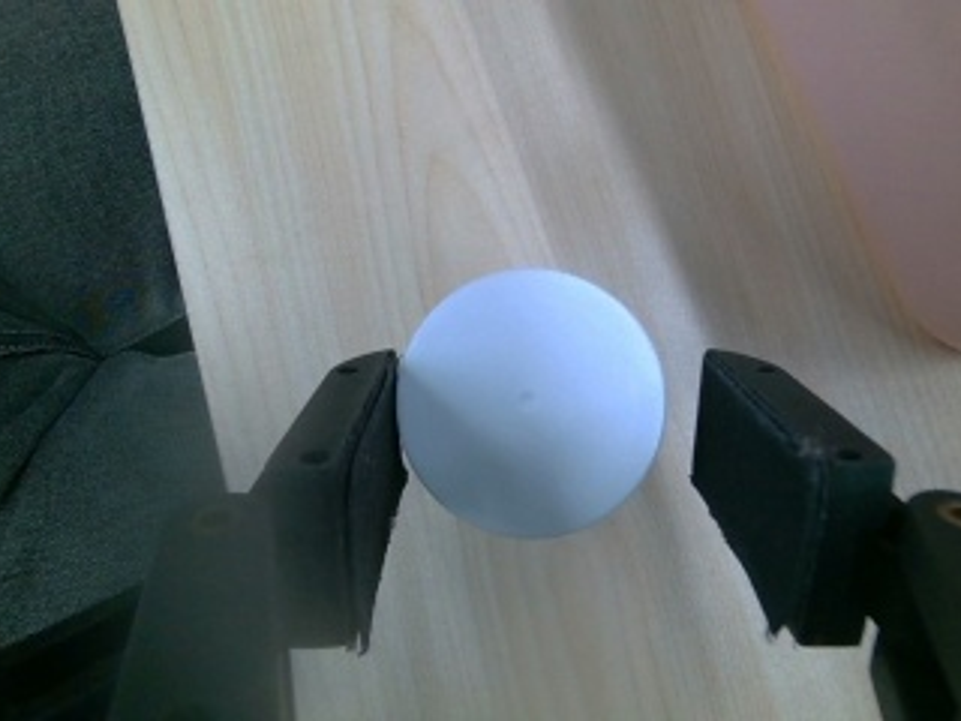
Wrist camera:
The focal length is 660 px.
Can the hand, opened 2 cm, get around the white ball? No
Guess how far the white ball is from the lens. It's roughly 8.9 cm from the lens.
